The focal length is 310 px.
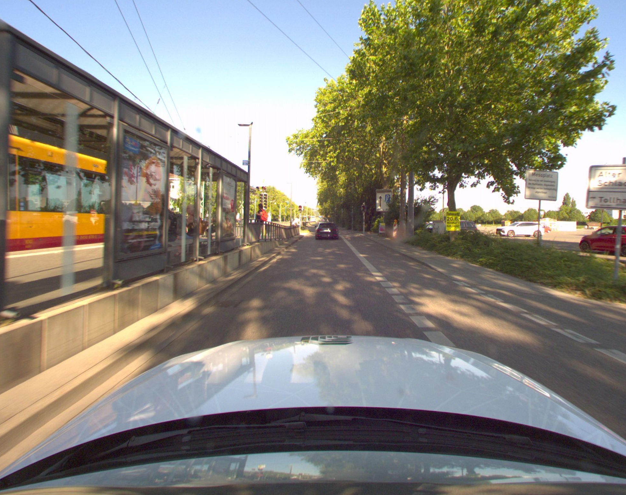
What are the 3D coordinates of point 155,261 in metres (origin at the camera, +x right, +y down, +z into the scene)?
(-2.61, 0.22, 5.30)

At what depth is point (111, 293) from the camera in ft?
13.9

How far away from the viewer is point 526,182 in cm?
972

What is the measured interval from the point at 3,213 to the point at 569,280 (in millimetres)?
9979

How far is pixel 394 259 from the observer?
41.9 feet

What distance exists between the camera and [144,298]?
4.72 meters

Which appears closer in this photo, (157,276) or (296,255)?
(157,276)

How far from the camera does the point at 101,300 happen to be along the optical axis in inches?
155

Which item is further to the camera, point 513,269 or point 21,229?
point 513,269

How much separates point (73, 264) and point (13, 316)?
0.82 metres

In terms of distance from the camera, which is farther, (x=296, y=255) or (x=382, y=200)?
(x=382, y=200)

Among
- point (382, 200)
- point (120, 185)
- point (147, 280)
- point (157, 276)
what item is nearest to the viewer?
point (120, 185)

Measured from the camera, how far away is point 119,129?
164 inches

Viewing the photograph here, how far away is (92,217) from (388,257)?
35.9ft

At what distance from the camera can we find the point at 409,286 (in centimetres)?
748

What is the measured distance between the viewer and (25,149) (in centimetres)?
772

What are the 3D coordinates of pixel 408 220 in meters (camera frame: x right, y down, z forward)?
(6.88, -1.97, 22.12)

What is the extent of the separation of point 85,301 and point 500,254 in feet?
36.1

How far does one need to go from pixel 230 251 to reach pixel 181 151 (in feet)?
12.6

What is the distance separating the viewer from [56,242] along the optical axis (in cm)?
885

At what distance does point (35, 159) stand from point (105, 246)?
626cm

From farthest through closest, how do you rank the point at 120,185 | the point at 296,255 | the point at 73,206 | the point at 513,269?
the point at 296,255 → the point at 513,269 → the point at 120,185 → the point at 73,206

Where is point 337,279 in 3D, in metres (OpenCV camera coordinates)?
(0.66, 0.84, 8.44)
